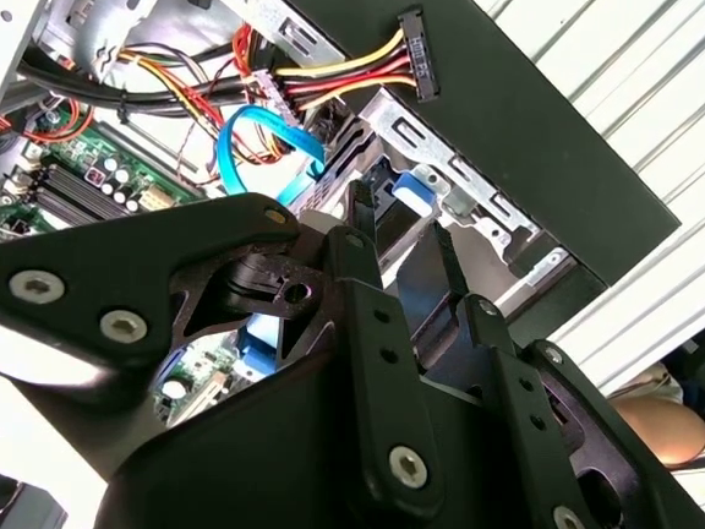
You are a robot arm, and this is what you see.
Need to know the nearer one: the spot at pixel (561, 175) or the spot at pixel (480, 339).
Options: the spot at pixel (480, 339) | the spot at pixel (561, 175)
=> the spot at pixel (480, 339)
Which lies at the greater depth: the spot at pixel (369, 331) or the spot at pixel (9, 390)?
Options: the spot at pixel (9, 390) | the spot at pixel (369, 331)
=> the spot at pixel (369, 331)
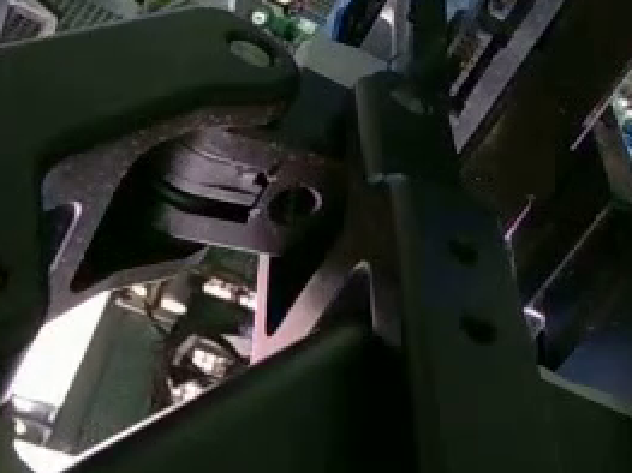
Need to know the nearer one: the spot at pixel (169, 387) or the spot at pixel (378, 202).
Options: the spot at pixel (169, 387) | the spot at pixel (378, 202)
=> the spot at pixel (378, 202)
Which lies at the greater depth: the spot at pixel (61, 402) or the spot at pixel (104, 241)?
Options: the spot at pixel (104, 241) | the spot at pixel (61, 402)
=> the spot at pixel (61, 402)
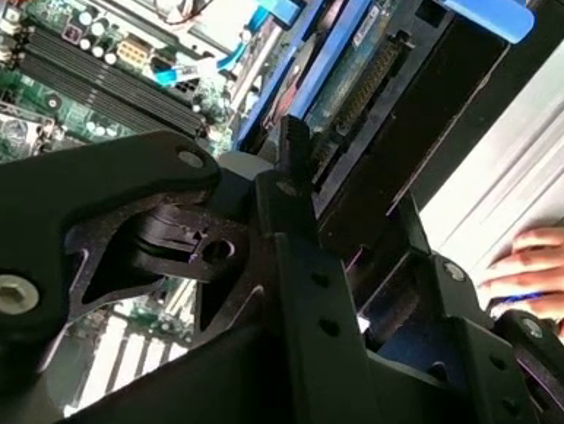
Need to know the nearer one: the spot at pixel (351, 206) or the spot at pixel (101, 66).
Options: the spot at pixel (101, 66) | the spot at pixel (351, 206)
=> the spot at pixel (351, 206)
Which lies at the greater depth: the spot at pixel (225, 171) or the spot at pixel (92, 227)?
Options: the spot at pixel (225, 171) | the spot at pixel (92, 227)
=> the spot at pixel (225, 171)
